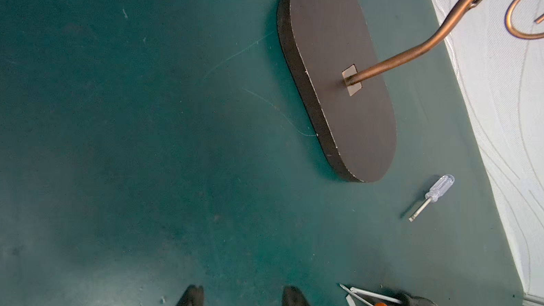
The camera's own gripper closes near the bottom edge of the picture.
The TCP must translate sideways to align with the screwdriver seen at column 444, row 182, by 0.322 meters to the right.
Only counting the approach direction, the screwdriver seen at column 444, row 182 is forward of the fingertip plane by 0.258 meters.
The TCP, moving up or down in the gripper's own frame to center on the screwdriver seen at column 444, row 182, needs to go 0.094 meters down.
